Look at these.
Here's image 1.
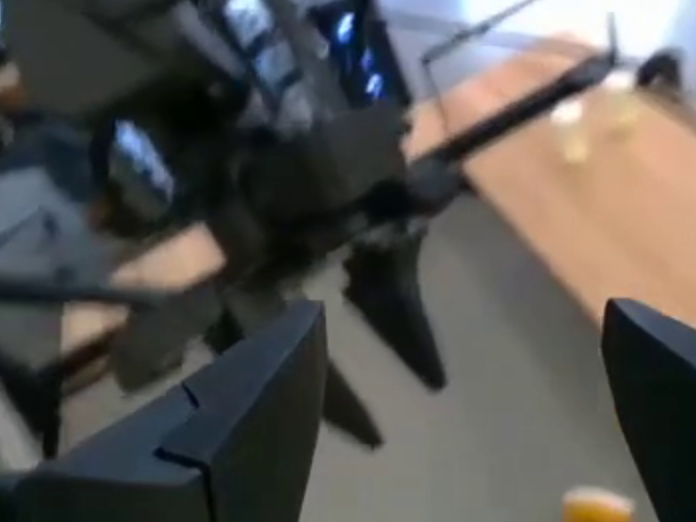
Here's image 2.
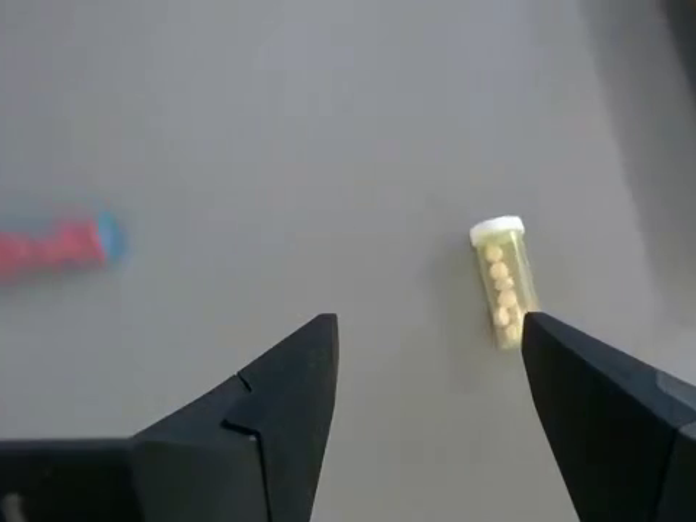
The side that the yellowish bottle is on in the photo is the right.
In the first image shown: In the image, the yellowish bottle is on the right.
